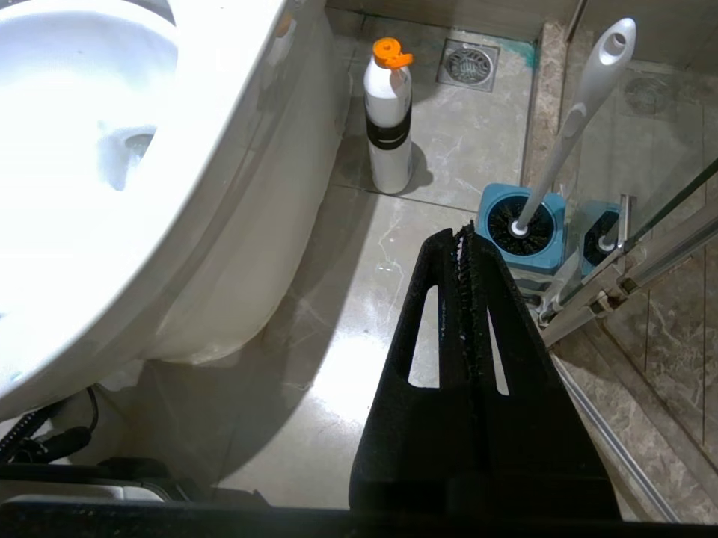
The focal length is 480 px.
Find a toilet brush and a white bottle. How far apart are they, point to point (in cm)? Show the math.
Toilet brush: at (532, 237), depth ≈ 56.1 cm
White bottle: at (386, 75), depth ≈ 53.7 cm
Offset in the image plane ≈ 24.6 cm
Depth offset = 56.1 - 53.7 = 2.4 cm
Straight-line distance = √(offset in the image plane² + depth offset²) = √(24.6² + 2.4²) = 24.7 cm
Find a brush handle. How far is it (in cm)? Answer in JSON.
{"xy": [612, 53], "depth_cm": 31.8}
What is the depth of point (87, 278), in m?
0.292
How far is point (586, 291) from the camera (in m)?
0.454
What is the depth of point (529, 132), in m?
0.782
